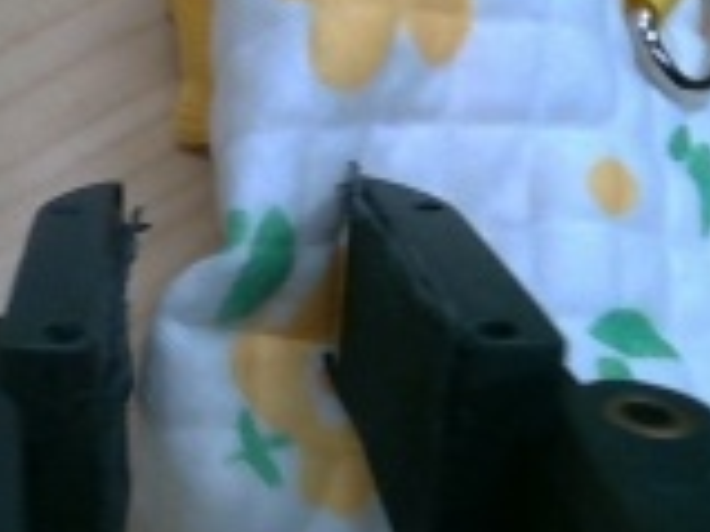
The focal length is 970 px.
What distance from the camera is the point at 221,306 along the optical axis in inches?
3.44

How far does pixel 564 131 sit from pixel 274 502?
0.046 meters

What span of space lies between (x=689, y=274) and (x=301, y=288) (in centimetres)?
4.3

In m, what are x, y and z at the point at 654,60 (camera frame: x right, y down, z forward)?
(0.031, -0.022, 0.113)

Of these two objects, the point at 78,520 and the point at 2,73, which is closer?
the point at 78,520

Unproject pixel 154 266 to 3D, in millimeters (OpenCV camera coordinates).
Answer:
(-28, 0, 133)

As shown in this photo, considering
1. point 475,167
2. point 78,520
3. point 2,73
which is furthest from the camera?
point 2,73

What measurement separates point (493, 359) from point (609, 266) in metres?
0.032

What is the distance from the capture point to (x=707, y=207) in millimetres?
117

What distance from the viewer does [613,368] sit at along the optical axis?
3.85 inches

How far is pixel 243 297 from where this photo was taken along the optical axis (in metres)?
0.088

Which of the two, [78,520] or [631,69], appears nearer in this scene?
[78,520]

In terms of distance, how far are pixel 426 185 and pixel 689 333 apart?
3.2 centimetres

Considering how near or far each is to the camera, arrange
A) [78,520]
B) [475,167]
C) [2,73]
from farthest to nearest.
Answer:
[2,73] > [475,167] > [78,520]

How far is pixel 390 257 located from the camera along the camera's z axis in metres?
0.083

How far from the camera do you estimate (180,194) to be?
141mm

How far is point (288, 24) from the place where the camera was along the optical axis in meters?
0.089

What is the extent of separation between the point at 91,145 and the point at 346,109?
0.062 m

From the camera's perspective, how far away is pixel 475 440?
2.93 inches

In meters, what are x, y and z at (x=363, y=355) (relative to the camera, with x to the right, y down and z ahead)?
(0.000, 0.008, 0.088)

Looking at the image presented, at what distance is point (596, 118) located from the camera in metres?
0.103

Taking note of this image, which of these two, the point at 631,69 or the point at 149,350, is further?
the point at 631,69

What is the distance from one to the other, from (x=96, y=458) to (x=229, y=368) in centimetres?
1.9
